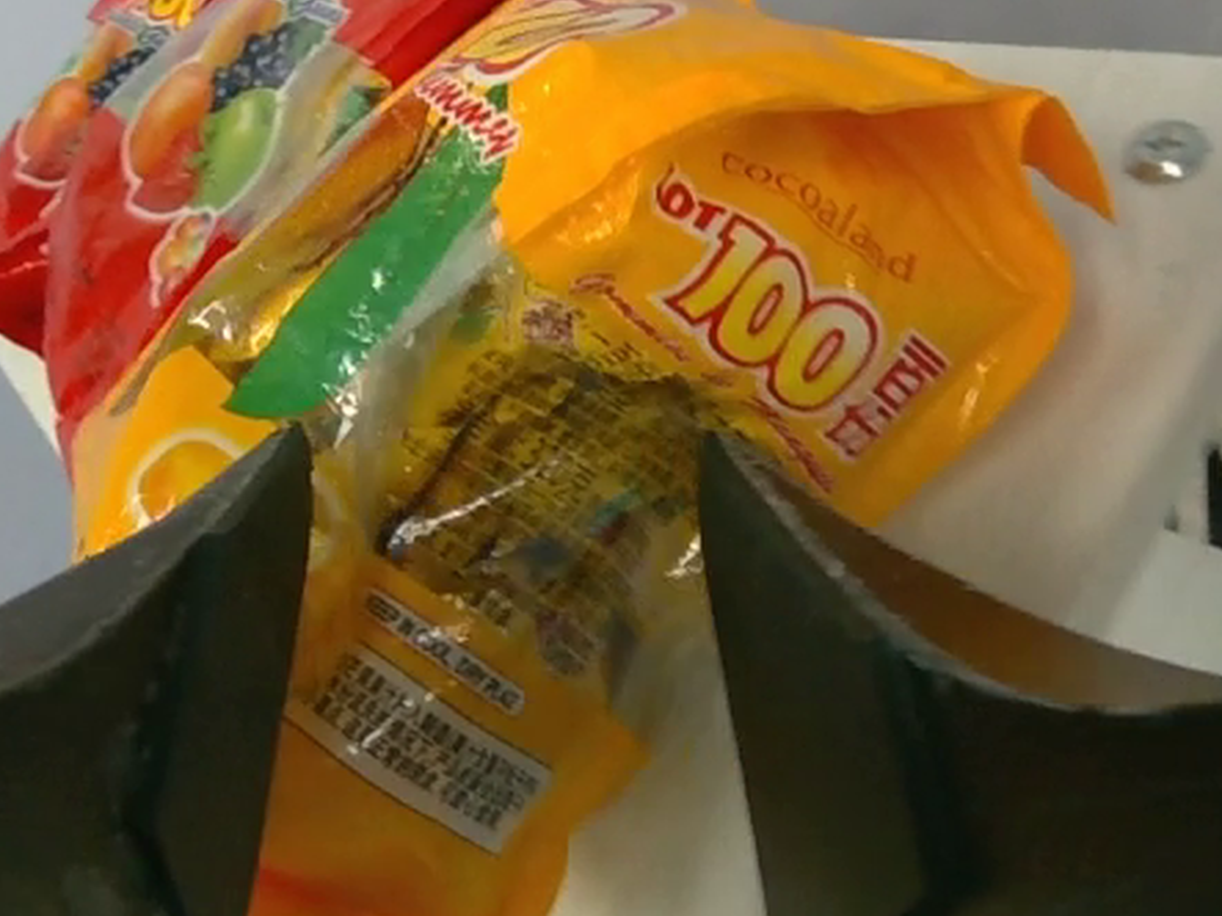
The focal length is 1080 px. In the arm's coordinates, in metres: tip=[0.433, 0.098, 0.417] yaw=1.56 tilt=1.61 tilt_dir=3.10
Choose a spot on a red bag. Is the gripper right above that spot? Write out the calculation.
Red bag: at (147, 4)
Where the gripper would land: (505, 459)
Gap right in the image ≈ -0.139 m
Gap up in the image ≈ 0.238 m
Image right, in the arm's axes = (cos(yaw), sin(yaw)) = (cos(1.56), sin(1.56)) = (0.011, 1.000)
Image up, in the arm's axes = (-sin(yaw), cos(yaw)) = (-1.000, 0.011)
Move = gap right × image right + gap up × image up = -0.139 × (0.011, 1.000) + 0.238 × (-1.000, 0.011) = (-0.240, -0.136) m
Target = tip + move = (0.433, 0.098) + (-0.240, -0.136) = (0.193, -0.038) m
Distance to move = √((-0.240)² + (-0.136)²) = 0.276 m
Lined up (within 0.02 m)? 0.276 ≥ 0.02, so no
